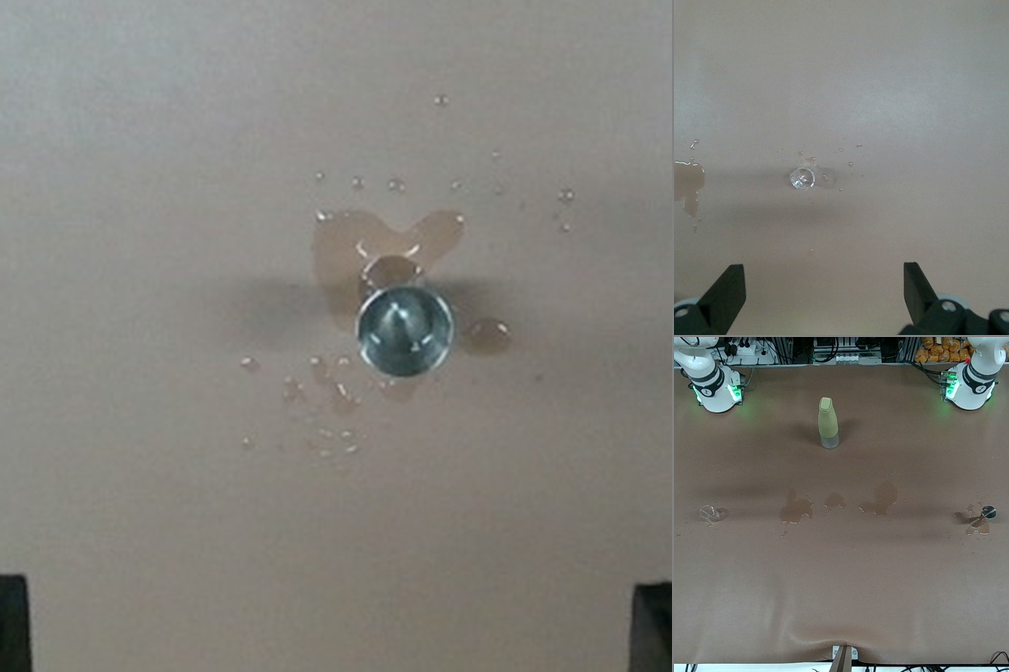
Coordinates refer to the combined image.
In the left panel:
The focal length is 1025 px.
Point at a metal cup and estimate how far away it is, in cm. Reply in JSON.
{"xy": [405, 333], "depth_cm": 52.0}
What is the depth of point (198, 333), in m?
0.621
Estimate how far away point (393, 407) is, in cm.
63.3
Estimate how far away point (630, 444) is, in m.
0.644
